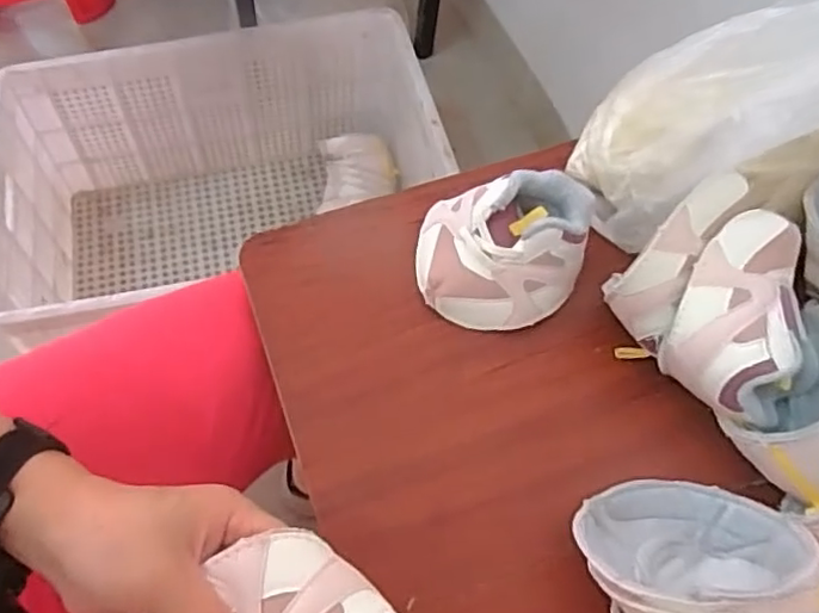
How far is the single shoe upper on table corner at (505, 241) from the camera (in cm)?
51.9
